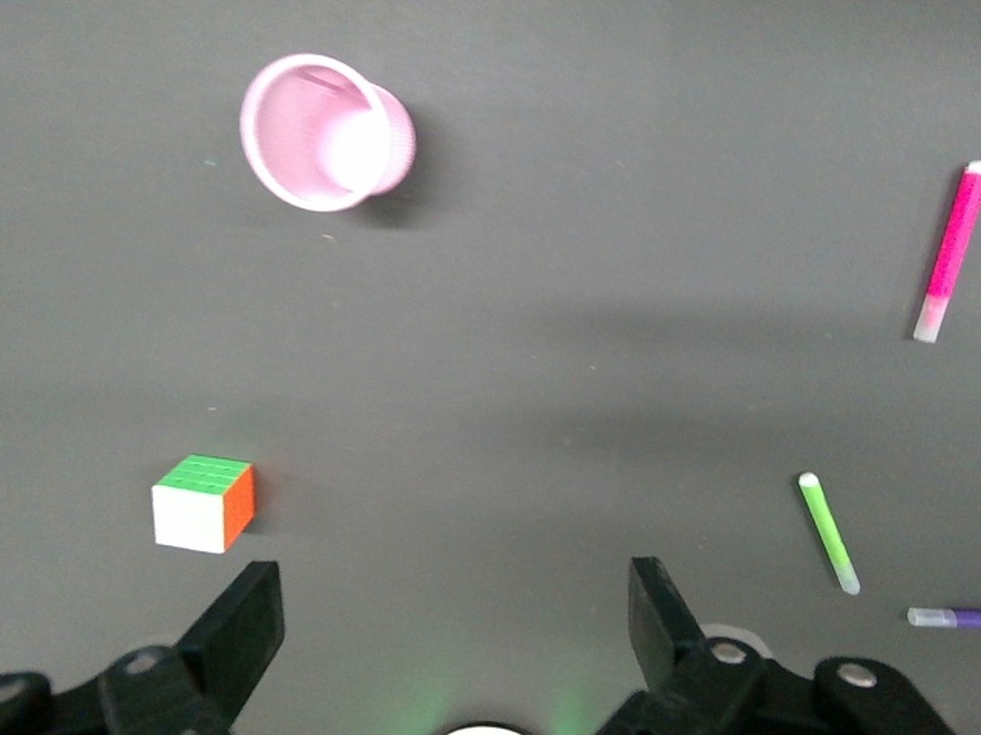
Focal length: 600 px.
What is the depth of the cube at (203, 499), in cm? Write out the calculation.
True span ≈ 8.5 cm
Edges: (203, 457), (203, 550)
Span in the image = 550 - 457 = 93 px
Distance = focal length · true span / span in the image = 600 · 8.5 / 93 = 54.8 cm
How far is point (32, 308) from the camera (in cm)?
52.2
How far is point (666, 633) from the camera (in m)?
0.12
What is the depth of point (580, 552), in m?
0.56
